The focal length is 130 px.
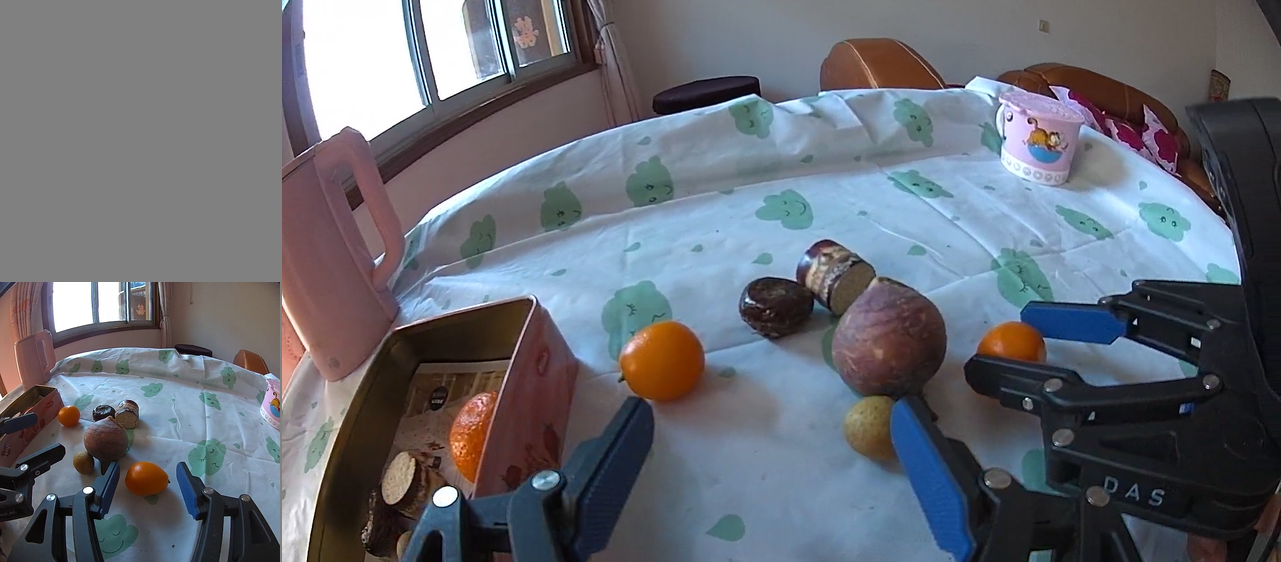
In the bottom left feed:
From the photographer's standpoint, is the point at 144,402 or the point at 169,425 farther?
the point at 144,402

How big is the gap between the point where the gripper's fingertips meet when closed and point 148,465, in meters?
0.011

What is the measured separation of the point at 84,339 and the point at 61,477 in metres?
1.405

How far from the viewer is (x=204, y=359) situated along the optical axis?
29.7cm

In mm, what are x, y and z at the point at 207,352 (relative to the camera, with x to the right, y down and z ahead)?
(944, -1026, 1530)

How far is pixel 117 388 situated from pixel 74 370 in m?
0.239

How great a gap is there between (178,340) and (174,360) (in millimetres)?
2288

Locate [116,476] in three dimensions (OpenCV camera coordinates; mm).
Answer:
(-20, 44, 99)

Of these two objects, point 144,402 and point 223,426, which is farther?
point 144,402

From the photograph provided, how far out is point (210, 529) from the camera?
0.038 meters

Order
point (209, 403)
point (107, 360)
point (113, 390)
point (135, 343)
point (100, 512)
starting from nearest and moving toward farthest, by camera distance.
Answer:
point (100, 512) < point (209, 403) < point (113, 390) < point (107, 360) < point (135, 343)

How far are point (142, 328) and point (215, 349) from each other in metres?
1.267

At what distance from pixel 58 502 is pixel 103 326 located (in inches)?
66.23

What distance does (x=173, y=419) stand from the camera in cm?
19.8

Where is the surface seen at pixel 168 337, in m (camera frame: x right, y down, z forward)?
(0.477, -1.467, 1.924)

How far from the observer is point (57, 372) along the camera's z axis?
0.430 meters

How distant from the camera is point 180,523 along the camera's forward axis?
0.302 ft

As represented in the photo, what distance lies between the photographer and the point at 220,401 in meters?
0.239

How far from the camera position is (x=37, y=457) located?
0.279ft

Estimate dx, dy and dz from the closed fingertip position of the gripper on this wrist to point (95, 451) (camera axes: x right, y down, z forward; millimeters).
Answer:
(-53, -15, 0)

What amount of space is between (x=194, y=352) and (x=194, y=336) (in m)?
0.606

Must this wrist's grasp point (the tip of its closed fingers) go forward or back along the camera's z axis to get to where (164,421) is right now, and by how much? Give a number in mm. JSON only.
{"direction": "forward", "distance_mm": 71}

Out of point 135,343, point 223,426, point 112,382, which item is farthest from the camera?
point 135,343

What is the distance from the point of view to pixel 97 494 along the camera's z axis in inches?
2.73

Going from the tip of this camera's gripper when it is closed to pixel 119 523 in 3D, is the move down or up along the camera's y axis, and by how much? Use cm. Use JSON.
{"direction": "down", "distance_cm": 5.0}

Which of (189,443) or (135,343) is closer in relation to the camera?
(189,443)

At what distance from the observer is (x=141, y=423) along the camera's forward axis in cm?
19.8
